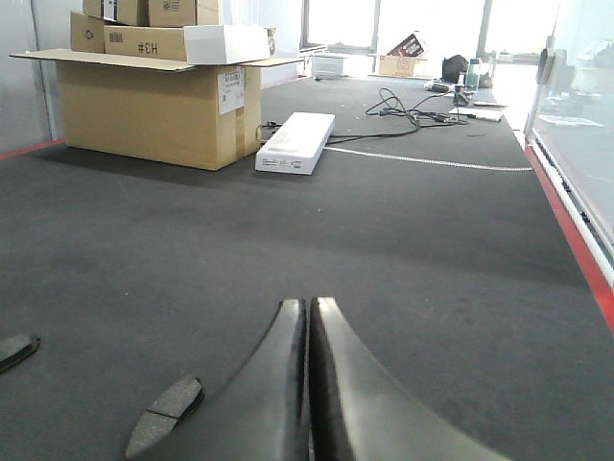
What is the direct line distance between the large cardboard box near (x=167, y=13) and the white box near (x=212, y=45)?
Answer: They're about 23 cm apart.
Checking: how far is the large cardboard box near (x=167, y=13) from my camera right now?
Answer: The camera is 111 cm from the large cardboard box near (x=167, y=13).
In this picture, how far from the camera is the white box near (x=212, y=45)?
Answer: It's 97 cm away.
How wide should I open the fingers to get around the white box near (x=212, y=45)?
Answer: 7 cm
